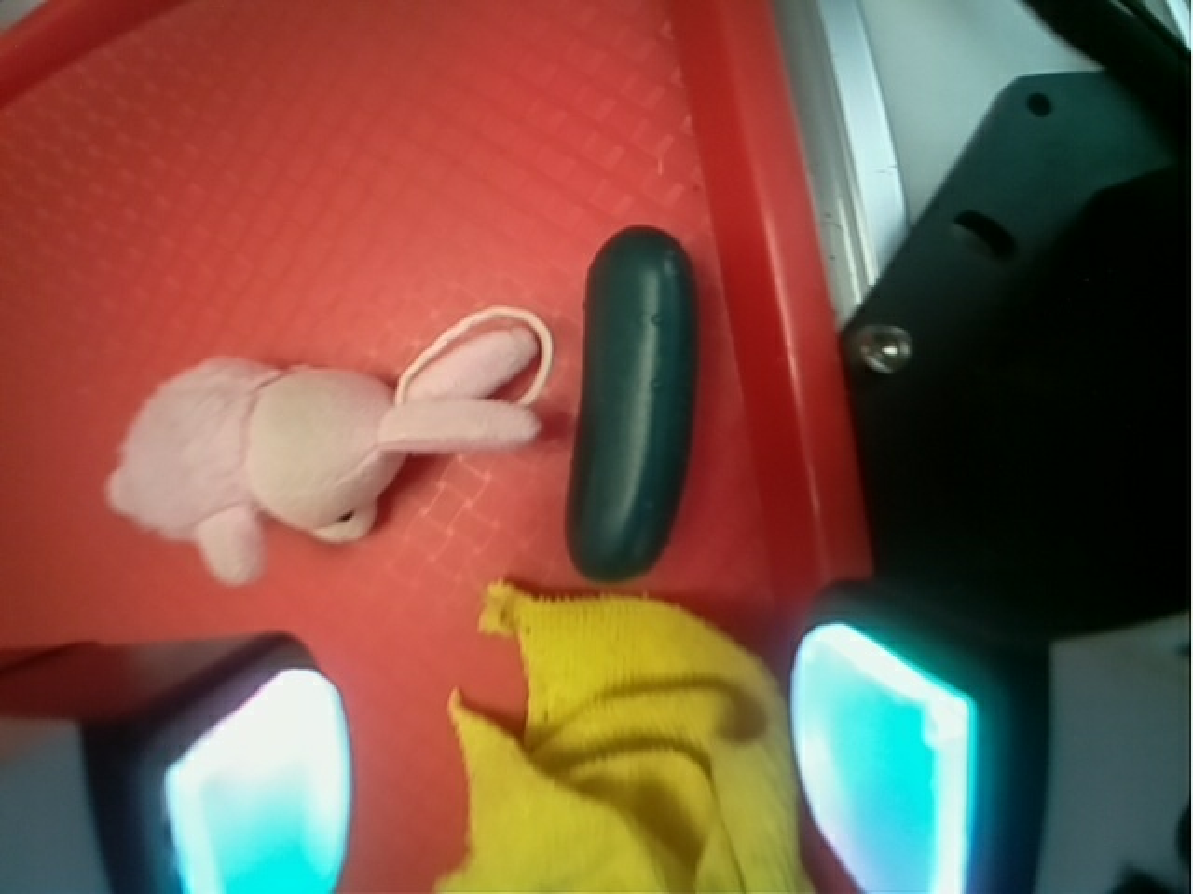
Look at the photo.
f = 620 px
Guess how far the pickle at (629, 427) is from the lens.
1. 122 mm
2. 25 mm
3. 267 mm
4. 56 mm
1.
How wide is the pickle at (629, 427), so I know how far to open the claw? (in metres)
0.023 m
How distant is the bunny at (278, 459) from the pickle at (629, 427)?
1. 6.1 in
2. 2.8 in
2.
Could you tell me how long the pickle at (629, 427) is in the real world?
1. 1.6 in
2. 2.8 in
2.
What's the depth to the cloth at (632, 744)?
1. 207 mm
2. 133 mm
2.
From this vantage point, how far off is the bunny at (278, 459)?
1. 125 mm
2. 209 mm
1.
